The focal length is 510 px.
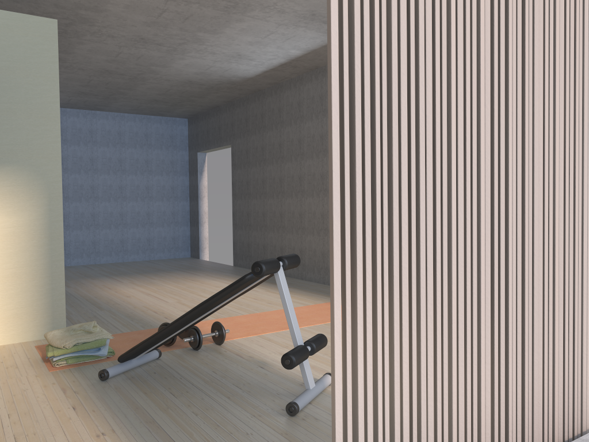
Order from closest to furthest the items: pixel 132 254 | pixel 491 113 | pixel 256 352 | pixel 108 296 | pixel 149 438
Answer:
pixel 491 113
pixel 149 438
pixel 256 352
pixel 108 296
pixel 132 254

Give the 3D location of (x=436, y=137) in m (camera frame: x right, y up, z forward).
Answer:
(0.36, 0.21, 1.29)

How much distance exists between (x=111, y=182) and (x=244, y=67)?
13.7 ft

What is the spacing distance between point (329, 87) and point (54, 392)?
255 centimetres

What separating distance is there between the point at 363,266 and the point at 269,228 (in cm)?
647

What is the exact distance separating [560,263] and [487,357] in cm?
44

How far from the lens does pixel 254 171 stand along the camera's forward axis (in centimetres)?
797

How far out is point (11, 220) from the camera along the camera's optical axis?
152 inches

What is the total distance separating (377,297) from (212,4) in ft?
12.8

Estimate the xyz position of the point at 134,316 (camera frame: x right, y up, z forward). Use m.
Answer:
(-1.50, -0.90, 4.78)

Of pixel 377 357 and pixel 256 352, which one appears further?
pixel 256 352

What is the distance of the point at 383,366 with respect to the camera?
121cm

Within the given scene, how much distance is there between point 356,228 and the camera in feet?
3.78

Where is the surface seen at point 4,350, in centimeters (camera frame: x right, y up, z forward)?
(-210, -94, 370)

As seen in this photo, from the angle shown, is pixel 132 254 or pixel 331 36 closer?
pixel 331 36

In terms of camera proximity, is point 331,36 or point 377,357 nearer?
point 331,36

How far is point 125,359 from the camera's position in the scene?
3.05m

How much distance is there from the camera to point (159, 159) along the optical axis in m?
9.85

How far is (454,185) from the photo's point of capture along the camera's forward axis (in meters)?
1.33

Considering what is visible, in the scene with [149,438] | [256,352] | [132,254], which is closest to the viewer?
[149,438]

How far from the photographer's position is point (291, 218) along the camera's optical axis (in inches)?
281

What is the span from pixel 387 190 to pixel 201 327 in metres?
3.43

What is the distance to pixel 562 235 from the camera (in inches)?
63.8
